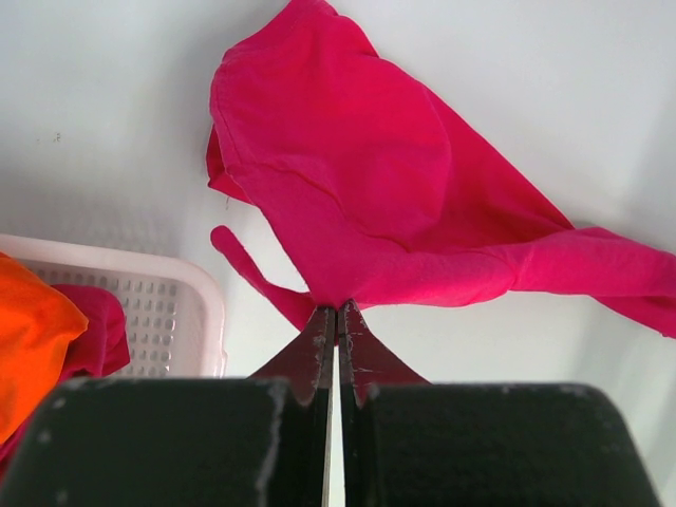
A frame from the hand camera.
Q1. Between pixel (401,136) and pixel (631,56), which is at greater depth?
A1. Pixel (631,56).

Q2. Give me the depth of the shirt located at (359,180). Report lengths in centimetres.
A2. 35.6 centimeters.

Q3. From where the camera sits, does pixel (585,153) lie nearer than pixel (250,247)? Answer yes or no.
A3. No.

